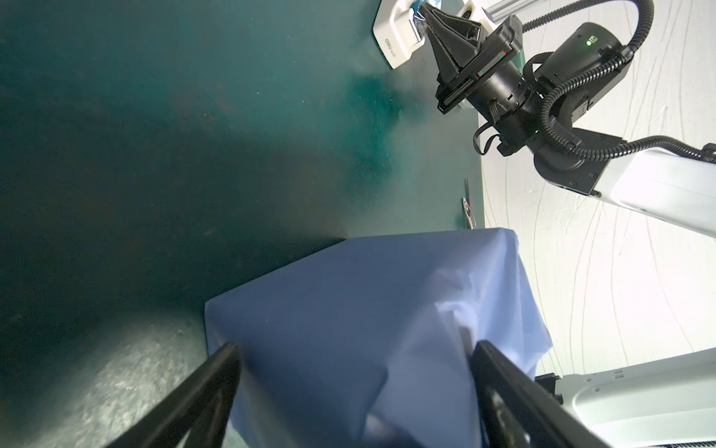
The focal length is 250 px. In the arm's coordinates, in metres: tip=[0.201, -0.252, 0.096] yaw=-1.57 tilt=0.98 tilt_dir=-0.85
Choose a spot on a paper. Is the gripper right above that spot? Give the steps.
Paper: at (349, 303)
Where the gripper would land: (351, 361)
Error right in the picture ≈ 0.006 m
Error up in the picture ≈ 0.018 m
Picture right, in the arm's axes = (cos(yaw), sin(yaw)) = (cos(-1.57), sin(-1.57)) = (0.001, -1.000)
Picture up, in the arm's axes = (-sin(yaw), cos(yaw)) = (1.000, 0.001)
Move = error right × picture right + error up × picture up = 0.006 × (0.001, -1.000) + 0.018 × (1.000, 0.001) = (0.018, -0.006) m
Goal = tip + move = (0.201, -0.252) + (0.018, -0.006) = (0.219, -0.258) m
Length of the move = √(0.018² + (-0.006)²) = 0.019 m
Lined up (within 0.02 m)? 0.019 < 0.02, so yes
